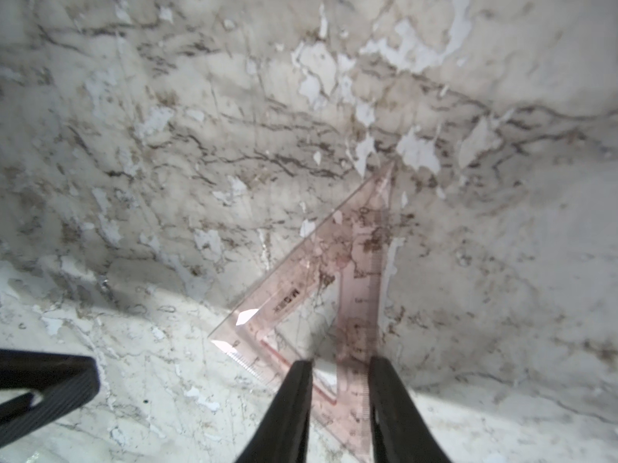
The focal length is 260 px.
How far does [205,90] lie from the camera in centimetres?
8.1

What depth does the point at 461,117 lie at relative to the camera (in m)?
0.06

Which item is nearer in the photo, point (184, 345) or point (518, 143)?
point (518, 143)

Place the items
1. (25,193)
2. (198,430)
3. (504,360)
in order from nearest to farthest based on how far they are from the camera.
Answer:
(504,360) < (25,193) < (198,430)

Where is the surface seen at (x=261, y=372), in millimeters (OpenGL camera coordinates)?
(-19, -56, -112)

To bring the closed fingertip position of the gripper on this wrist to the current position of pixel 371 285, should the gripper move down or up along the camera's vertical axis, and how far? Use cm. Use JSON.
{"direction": "up", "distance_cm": 3.3}

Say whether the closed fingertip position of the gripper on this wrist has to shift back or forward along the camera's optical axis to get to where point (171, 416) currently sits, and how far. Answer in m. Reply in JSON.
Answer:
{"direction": "forward", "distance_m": 0.045}

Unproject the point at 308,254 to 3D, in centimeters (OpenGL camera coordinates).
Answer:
(0.0, -0.7, -8.9)

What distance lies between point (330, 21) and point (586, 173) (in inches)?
2.92

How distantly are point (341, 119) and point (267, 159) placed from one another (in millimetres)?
25

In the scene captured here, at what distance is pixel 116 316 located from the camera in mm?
126

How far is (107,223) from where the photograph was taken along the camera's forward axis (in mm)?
109

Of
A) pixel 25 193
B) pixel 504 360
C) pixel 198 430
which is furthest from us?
pixel 198 430

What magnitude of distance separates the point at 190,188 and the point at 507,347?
116 mm

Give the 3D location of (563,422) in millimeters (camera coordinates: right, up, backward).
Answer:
(87, -61, -80)

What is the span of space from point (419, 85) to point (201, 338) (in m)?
0.12

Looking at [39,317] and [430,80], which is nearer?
[430,80]

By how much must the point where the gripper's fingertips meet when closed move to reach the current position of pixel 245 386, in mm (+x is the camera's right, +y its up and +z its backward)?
(-38, -14, -23)

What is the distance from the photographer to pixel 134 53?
8.4 centimetres

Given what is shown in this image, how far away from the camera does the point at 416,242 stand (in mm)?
76

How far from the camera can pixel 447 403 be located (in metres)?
0.09

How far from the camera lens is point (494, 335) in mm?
78

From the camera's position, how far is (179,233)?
0.331ft

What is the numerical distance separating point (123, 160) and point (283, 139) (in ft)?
0.20

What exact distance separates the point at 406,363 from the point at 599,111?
86 mm

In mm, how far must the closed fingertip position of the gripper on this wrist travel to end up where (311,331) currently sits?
18
